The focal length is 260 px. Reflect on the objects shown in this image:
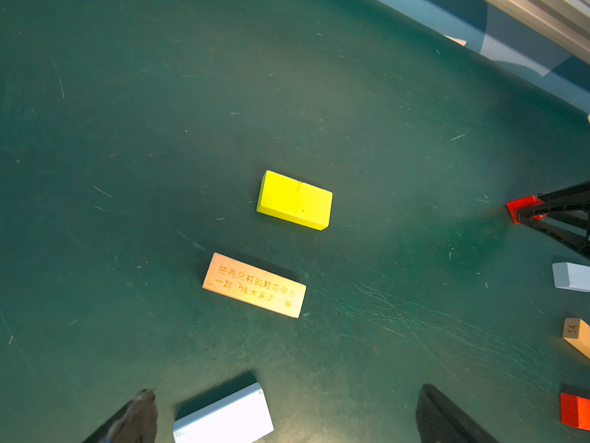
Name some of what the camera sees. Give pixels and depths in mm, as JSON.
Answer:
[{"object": "engraved tan block", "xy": [253, 285], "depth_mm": 186}, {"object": "light blue block", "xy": [223, 424], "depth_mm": 161}, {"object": "lime green block", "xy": [295, 199], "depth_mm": 207}]

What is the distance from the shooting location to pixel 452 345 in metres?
0.249

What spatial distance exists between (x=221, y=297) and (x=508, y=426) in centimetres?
30.5

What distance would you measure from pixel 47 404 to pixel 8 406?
1.9 cm

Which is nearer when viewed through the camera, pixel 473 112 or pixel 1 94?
pixel 1 94

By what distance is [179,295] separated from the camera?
18.1cm

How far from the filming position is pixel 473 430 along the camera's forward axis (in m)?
0.068

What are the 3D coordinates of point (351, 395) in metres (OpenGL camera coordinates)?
(0.046, -0.132, -0.207)

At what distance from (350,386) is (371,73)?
0.285 meters

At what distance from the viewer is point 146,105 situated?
0.202m

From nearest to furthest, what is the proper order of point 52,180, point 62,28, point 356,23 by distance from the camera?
point 52,180, point 62,28, point 356,23

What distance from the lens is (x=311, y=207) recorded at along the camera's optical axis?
210 millimetres

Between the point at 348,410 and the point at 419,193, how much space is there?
201 mm

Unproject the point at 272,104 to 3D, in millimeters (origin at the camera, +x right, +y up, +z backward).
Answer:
(-21, 98, -238)

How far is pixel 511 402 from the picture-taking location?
261mm

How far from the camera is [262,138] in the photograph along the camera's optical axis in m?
0.228

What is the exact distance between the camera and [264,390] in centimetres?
18.7

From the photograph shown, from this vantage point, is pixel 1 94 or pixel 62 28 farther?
pixel 62 28
